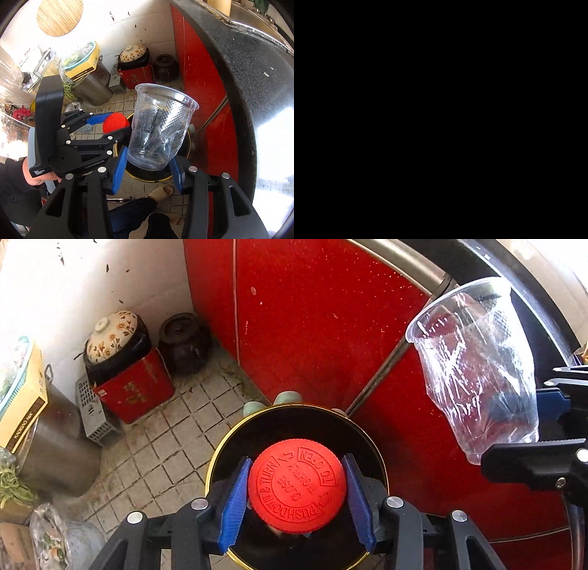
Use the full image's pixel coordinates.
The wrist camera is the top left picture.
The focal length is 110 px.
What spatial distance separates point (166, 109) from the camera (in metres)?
0.091

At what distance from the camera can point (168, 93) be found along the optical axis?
0.089 meters

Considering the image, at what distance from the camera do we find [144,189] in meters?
0.730

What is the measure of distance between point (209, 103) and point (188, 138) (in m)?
0.123

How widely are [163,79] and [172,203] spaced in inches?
39.49

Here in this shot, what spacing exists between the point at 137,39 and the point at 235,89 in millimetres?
944

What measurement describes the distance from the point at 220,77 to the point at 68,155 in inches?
8.02

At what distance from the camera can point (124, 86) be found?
101.3cm

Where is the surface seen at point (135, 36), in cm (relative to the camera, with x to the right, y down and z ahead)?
(-10.4, -68.3, 72.6)

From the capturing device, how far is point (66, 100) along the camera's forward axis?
83.9 centimetres

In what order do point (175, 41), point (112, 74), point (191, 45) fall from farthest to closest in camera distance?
point (112, 74) → point (175, 41) → point (191, 45)

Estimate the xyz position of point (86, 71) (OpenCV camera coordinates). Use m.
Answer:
(-0.449, -0.362, 0.679)

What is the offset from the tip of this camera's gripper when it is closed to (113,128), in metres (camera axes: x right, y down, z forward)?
(-0.062, -0.024, 0.064)

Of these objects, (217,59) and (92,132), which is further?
(92,132)

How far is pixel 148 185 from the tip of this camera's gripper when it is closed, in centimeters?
74.4

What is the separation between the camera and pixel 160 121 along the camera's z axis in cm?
9.3

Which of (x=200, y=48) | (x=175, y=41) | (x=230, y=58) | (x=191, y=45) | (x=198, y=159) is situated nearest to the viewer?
(x=230, y=58)

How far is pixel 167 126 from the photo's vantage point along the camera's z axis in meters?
0.093

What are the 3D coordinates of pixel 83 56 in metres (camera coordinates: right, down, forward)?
(-0.444, -0.449, 0.595)

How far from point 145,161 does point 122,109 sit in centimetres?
92.9

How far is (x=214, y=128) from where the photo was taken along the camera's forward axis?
0.821 ft

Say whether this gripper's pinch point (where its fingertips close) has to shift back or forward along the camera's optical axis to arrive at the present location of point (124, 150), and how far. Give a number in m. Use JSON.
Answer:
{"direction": "back", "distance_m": 0.021}

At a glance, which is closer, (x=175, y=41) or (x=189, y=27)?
(x=189, y=27)

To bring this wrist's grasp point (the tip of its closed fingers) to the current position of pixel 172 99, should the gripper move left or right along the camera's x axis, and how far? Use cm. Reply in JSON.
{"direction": "right", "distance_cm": 1.9}

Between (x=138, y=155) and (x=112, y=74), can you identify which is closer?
(x=138, y=155)

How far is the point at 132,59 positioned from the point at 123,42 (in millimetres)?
242

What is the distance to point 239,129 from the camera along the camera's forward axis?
8.1 centimetres
